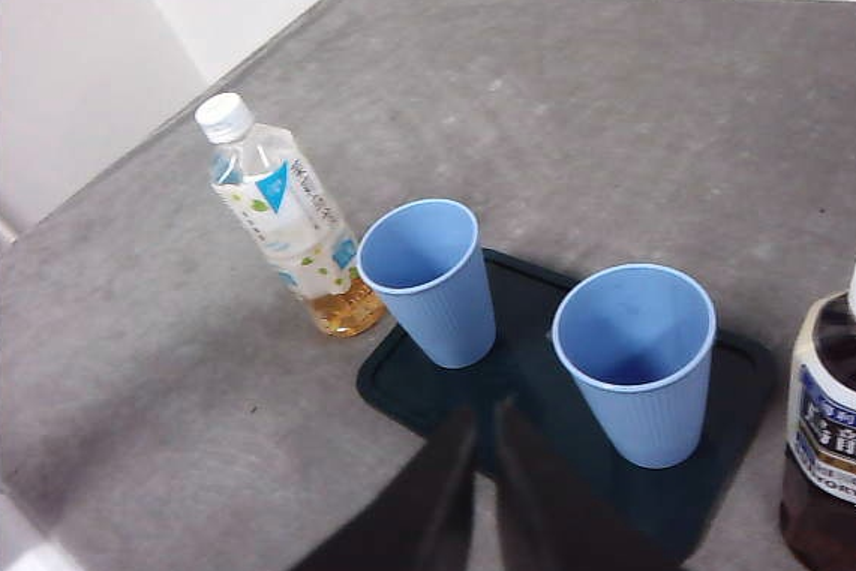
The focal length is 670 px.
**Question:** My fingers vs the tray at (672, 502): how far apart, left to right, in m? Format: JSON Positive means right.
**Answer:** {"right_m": 0.108}

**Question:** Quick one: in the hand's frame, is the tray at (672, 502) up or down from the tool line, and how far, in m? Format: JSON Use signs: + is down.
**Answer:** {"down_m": 0.195}

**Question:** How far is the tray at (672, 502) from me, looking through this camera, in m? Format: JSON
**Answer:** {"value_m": 0.387}

